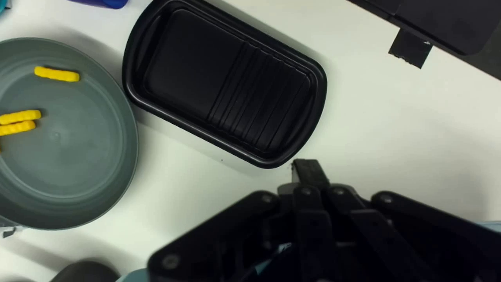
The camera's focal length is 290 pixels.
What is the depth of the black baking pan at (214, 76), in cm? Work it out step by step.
Actual size ≈ 25.6 cm
Opposite edges: (131, 33), (315, 126)
Size in the image = sqrt((315 - 131)^2 + (126 - 33)^2) = 206 px
Distance from the camera = focal length * actual size / size in the image = 290 * 25.6 / 206 = 36.0 cm
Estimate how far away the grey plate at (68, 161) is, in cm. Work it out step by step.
Actual size ≈ 23.8 cm
Opposite edges: (69, 46), (69, 227)
Size in the image = 227 - 46 = 181 px
Distance from the camera = focal length * actual size / size in the image = 290 * 23.8 / 181 = 38.1 cm
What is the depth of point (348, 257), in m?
0.089
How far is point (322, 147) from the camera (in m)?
0.395
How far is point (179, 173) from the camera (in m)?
0.405
